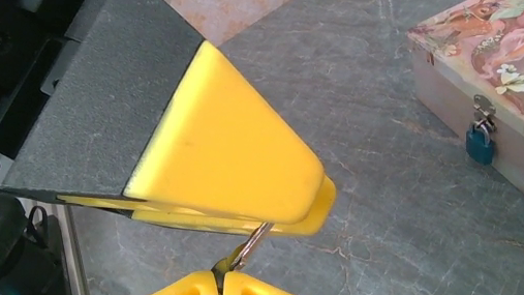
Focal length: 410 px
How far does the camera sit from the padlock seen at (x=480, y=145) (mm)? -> 345 mm
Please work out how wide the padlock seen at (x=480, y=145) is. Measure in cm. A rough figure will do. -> 2 cm
